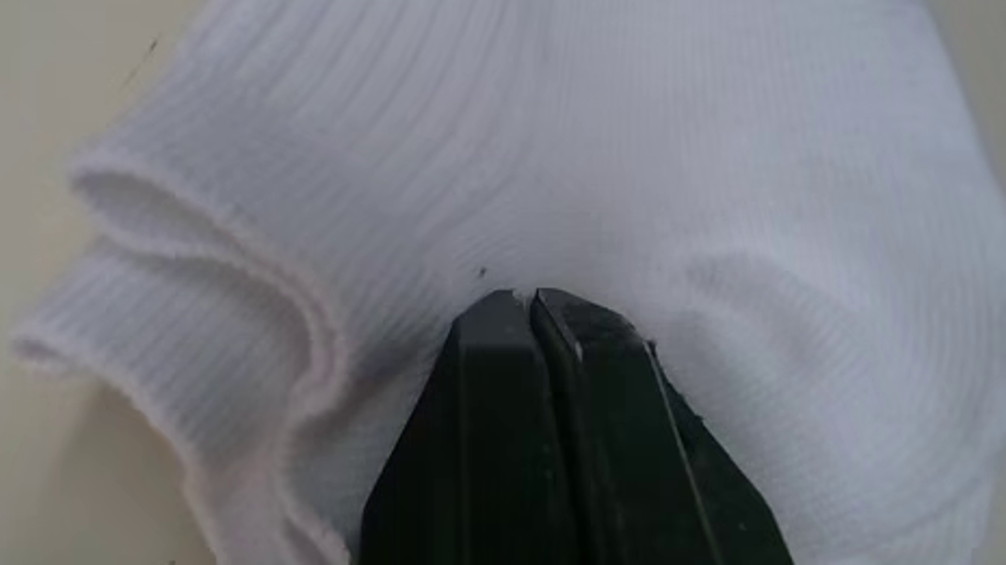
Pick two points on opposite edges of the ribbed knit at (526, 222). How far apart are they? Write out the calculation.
Actual size ≈ 11.7 cm
Edges: (19, 344), (968, 116)
Apparent size = √((968 - 19)² + (344 - 116)²) = 976 px
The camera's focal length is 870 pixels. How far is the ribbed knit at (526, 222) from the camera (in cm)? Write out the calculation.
Depth = focal length × actual size / apparent size = 870 × 11.7 / 976 = 10.4 cm
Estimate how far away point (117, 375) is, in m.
0.08
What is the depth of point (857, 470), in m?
0.09
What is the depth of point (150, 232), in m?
0.08
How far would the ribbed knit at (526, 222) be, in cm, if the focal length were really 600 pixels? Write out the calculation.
Depth = focal length × actual size / apparent size = 600 × 11.7 / 976 = 7.2 cm
